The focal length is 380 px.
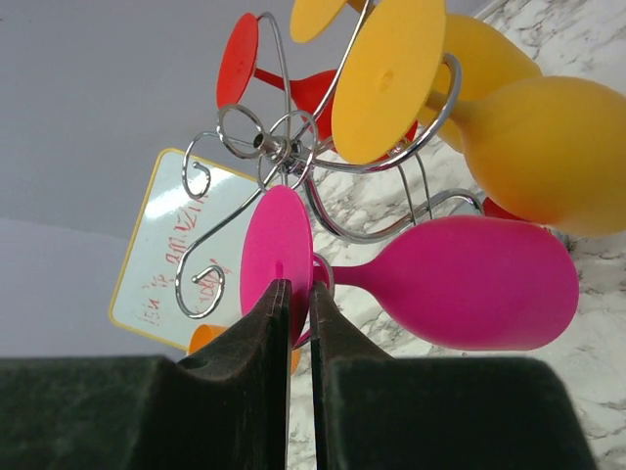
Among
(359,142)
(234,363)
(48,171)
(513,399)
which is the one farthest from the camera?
(48,171)

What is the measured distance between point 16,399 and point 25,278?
103.2cm

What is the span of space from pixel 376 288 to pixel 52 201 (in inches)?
35.18

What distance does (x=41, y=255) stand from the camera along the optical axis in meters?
0.888

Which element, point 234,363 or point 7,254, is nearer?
point 234,363

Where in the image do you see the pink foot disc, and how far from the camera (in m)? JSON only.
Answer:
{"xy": [279, 245], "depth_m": 0.156}

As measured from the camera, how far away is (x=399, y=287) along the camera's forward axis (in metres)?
0.176

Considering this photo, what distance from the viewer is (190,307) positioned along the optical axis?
718 millimetres

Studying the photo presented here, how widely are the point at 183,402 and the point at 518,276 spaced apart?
17.6cm

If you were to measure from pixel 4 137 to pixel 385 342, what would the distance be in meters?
0.706

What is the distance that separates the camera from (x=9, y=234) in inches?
33.99

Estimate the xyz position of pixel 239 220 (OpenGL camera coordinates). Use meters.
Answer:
(-0.140, 0.031, -0.700)

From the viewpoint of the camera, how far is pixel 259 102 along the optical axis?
2.153 ft

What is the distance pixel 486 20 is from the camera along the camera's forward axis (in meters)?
0.532

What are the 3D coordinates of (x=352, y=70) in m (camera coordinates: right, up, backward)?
(0.017, 0.079, -0.182)

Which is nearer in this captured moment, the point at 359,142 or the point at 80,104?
the point at 359,142

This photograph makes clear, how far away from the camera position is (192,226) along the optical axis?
2.296 ft

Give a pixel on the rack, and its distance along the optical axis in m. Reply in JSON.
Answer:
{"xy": [284, 146], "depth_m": 0.232}

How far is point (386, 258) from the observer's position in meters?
0.183
